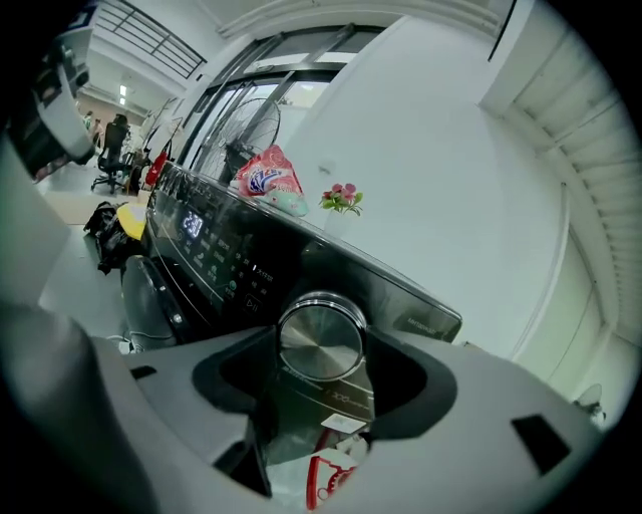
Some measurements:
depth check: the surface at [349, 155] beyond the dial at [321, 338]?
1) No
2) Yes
2

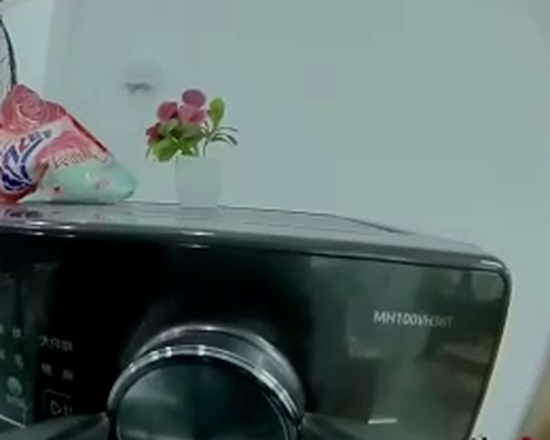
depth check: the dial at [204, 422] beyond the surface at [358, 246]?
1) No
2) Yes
1

